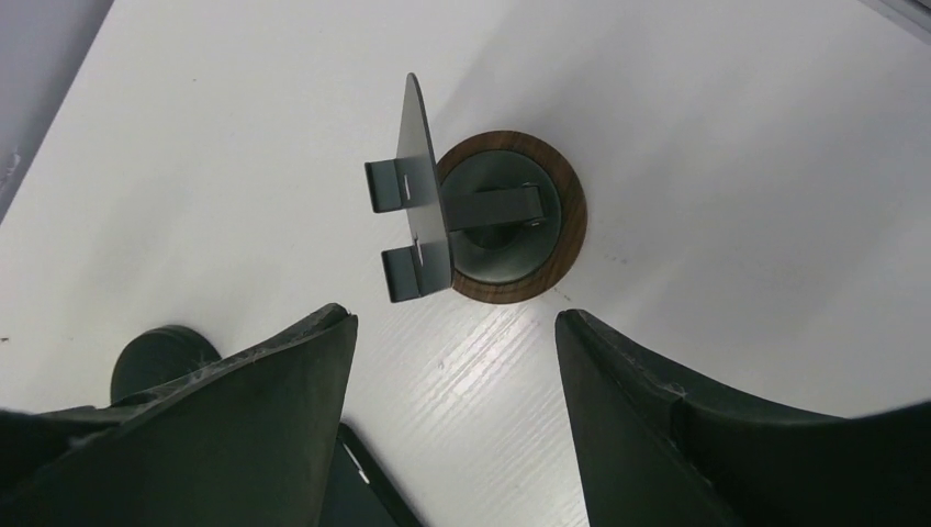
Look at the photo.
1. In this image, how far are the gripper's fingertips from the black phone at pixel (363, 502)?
201 mm
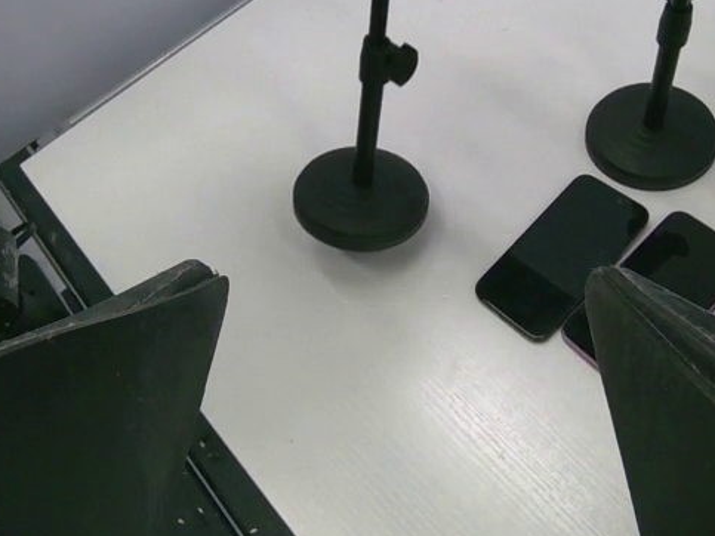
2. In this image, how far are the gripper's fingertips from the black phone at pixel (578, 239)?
391 mm
